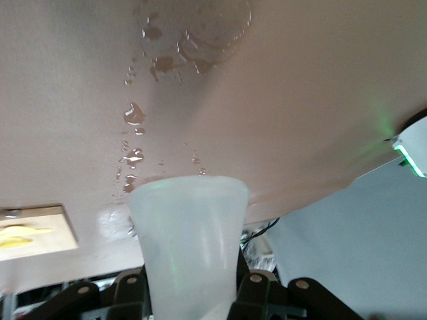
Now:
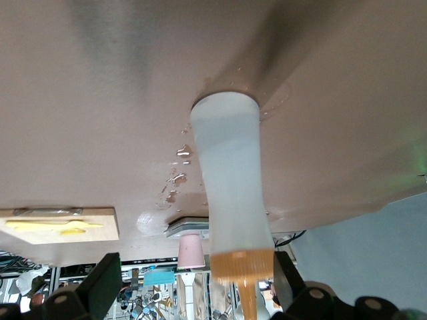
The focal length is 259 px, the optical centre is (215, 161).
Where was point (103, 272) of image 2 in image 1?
on the gripper
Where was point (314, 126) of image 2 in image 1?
[282, 71]
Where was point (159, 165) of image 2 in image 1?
[106, 137]
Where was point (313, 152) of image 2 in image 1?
[283, 111]
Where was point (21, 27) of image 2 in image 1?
out of view
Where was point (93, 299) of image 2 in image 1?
on the gripper
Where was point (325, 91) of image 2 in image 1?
[292, 14]
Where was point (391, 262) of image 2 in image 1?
[361, 239]
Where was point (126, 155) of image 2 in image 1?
[59, 122]
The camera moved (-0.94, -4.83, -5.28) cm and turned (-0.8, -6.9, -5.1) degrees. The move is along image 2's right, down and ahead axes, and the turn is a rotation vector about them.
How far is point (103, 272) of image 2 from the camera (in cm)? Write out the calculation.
Same point in image 1: it moves with the camera, so can't triangulate
Estimated depth ≈ 12.5 cm
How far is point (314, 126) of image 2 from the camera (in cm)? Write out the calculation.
Same point in image 1: (282, 71)
Lens distortion: small
With the camera's turn undone = (282, 71) rotated by (0.8, 6.9, 5.1) degrees = (325, 71)
Disparity in y = 71 − 126 = -55 px
Pixels from centre = 71 − 161 = -90 px
Depth = (focal length × move down − pixels from centre × move ahead) ÷ disparity = (259 × (-4.83) − (-90) × (-5.28)) ÷ (-55) = (-1250.97 − 475.2) ÷ (-55) = -1726.17 ÷ (-55) = 31.4 cm
